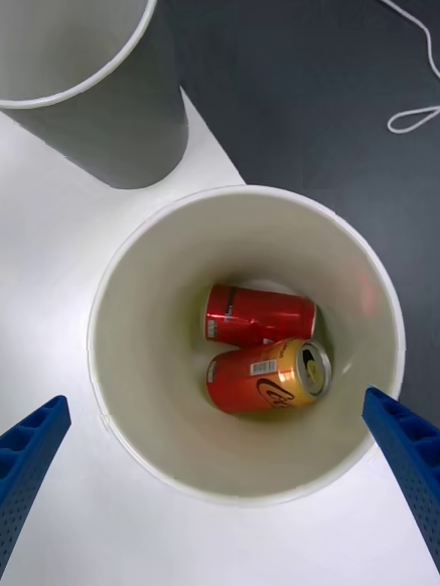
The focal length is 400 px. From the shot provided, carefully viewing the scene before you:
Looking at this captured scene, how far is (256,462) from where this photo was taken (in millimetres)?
301

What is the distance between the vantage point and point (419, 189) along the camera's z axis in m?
1.182

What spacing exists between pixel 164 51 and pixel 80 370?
15.12 inches

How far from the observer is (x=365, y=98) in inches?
48.80

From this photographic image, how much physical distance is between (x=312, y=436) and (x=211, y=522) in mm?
228

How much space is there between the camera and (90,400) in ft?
1.670

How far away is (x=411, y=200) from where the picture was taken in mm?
1179

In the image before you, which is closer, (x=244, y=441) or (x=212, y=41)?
(x=244, y=441)

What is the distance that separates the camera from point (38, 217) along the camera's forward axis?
565 mm

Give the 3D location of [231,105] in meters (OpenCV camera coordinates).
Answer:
(0.036, -0.618, 1.291)

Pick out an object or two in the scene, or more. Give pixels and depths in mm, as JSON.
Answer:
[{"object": "white bin", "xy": [132, 367], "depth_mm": 317}, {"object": "can", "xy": [268, 376], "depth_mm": 364}]

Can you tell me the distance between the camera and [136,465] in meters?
0.487

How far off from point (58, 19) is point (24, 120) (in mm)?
166

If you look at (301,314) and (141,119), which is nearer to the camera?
(141,119)

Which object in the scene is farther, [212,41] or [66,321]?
[212,41]

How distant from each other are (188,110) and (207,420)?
41.7 centimetres

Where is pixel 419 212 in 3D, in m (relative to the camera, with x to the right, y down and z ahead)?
(0.594, -0.239, 1.173)

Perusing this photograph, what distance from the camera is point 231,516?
1.508ft
